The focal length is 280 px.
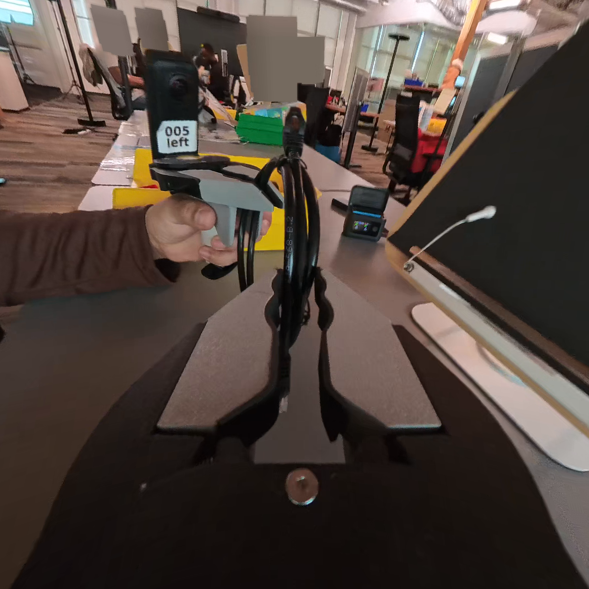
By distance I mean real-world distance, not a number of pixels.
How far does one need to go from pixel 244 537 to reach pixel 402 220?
358 mm

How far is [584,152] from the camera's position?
229 millimetres

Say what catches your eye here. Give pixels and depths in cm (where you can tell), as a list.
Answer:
- green box (259, 128): 115.3 cm
- yellow bin (128, 196): 35.4 cm
- grey table (78, 341): 28.2 cm
- black plug (293, 124): 13.9 cm
- cable (290, 217)

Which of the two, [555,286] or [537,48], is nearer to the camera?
[555,286]

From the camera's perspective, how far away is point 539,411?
0.27 meters

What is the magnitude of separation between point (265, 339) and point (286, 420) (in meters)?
0.18

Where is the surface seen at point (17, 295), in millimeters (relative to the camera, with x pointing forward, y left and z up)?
(306, 300, -1)

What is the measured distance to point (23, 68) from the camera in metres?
4.65

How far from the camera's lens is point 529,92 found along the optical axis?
277 mm

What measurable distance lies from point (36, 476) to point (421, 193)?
439mm

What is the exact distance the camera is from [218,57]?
4315 mm

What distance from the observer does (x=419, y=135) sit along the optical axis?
8.003 ft

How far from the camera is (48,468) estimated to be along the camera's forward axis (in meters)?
0.20

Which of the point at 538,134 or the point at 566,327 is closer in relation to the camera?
the point at 566,327

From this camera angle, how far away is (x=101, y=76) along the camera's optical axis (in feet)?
11.54

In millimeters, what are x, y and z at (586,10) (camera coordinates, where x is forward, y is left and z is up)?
(4271, -4603, 4472)

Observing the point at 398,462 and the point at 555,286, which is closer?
the point at 398,462

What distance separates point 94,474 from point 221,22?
282.20 inches
